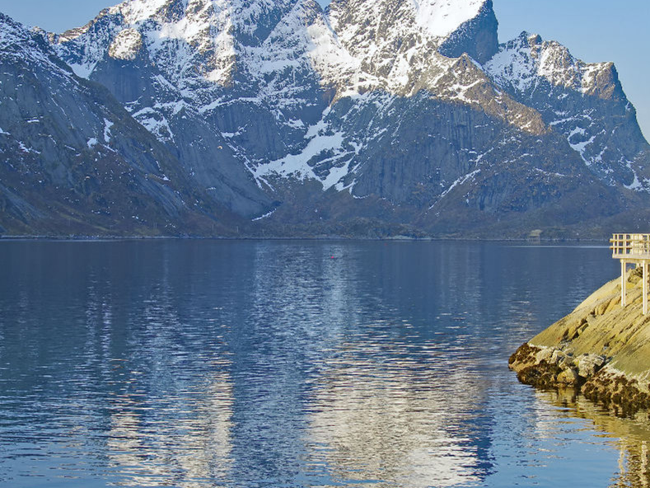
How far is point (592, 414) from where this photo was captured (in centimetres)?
4838

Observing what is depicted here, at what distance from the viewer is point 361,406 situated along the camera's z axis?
170 ft

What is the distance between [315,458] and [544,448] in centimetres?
946

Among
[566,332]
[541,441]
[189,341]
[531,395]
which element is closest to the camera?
[541,441]

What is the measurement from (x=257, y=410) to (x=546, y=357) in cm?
1893

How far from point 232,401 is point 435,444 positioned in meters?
14.0

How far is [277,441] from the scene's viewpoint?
44095 mm

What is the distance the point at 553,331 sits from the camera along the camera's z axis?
65568mm

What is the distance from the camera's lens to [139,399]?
54.1 meters

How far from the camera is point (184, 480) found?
37598 mm

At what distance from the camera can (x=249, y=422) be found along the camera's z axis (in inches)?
1898

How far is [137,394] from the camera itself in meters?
55.6

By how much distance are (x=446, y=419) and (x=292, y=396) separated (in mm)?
10042

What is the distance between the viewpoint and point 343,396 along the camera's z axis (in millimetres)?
55193

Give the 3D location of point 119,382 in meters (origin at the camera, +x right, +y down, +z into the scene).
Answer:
(-11.68, 7.87, 59.75)

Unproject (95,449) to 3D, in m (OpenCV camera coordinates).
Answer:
(-9.32, 8.35, 42.62)

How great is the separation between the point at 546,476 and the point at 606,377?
15.7 meters

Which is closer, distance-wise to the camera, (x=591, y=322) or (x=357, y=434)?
(x=357, y=434)

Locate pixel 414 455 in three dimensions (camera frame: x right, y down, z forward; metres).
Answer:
(3.58, 8.43, 41.16)

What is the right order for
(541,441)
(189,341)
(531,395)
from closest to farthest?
(541,441), (531,395), (189,341)

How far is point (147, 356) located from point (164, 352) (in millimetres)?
2397

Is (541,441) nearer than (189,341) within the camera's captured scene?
Yes

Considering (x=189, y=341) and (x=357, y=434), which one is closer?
(x=357, y=434)
